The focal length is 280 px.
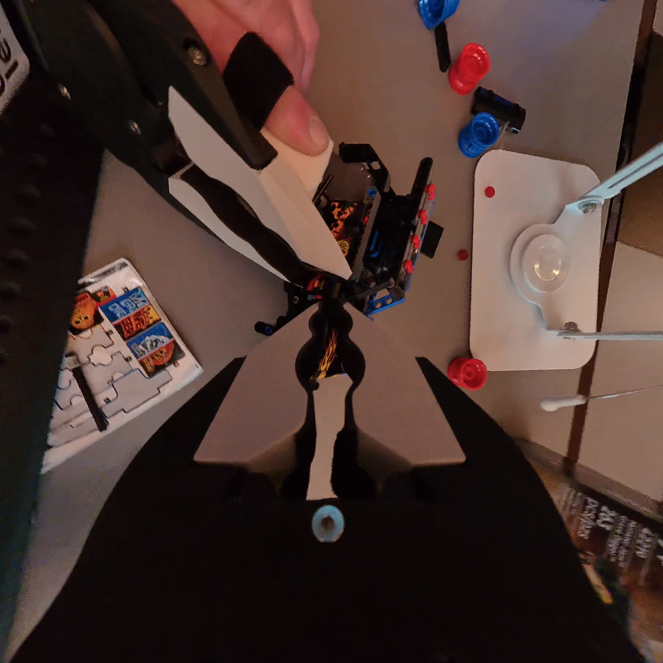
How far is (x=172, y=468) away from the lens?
0.202 feet

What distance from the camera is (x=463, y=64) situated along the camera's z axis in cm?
25.5

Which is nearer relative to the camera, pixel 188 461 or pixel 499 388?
pixel 188 461

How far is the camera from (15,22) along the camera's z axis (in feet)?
0.354

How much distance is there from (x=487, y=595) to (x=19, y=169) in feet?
0.989

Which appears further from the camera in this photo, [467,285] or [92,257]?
[467,285]

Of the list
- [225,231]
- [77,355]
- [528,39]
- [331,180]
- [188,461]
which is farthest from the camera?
[528,39]

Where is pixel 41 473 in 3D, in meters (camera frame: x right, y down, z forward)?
(-0.213, 0.104, 0.204)

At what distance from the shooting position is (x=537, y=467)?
0.756ft

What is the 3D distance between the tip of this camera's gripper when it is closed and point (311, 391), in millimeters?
57

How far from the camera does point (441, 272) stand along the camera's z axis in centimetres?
27.8

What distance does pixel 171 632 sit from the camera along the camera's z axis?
3.8 cm

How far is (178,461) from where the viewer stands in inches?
2.48

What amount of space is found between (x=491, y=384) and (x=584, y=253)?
0.601 ft

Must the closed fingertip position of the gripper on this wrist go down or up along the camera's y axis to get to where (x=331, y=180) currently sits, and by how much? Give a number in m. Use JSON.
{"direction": "up", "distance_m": 0.082}

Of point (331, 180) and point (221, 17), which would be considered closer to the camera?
point (221, 17)

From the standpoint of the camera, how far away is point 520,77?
291 mm

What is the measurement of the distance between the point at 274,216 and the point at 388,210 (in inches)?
3.09

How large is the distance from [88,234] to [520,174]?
15.72 inches

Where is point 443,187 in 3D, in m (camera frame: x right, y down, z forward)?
(0.110, -0.143, 0.275)

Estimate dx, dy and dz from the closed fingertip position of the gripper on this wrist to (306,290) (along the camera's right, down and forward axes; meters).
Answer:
(-0.015, -0.009, 0.007)

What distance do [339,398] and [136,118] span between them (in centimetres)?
22.5

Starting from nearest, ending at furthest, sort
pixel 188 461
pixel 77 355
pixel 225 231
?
pixel 188 461 < pixel 225 231 < pixel 77 355

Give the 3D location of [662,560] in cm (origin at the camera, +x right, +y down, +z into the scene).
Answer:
(18.5, 12.8, 15.5)

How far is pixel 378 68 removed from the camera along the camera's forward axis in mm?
256

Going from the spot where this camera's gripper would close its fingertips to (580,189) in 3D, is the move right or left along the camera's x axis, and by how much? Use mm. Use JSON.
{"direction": "right", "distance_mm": 277}

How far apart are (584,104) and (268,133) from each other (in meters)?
0.400
